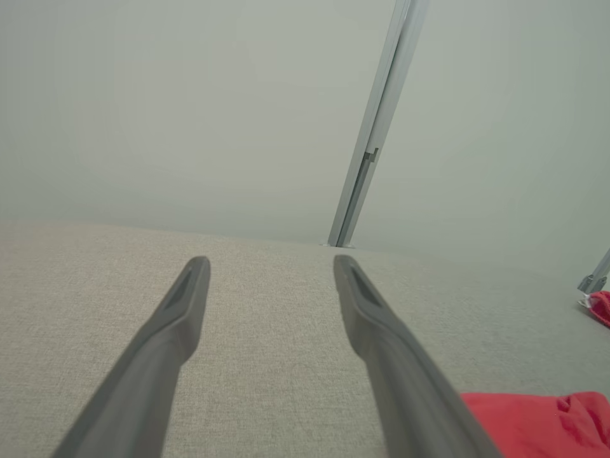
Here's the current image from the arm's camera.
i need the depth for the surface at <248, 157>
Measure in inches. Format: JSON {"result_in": 26.7}
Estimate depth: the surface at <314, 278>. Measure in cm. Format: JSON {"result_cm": 38.0}
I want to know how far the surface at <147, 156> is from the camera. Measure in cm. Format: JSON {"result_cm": 62.0}
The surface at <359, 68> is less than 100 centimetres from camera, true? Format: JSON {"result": true}
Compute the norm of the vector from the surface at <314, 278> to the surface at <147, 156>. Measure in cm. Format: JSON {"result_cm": 46.4}
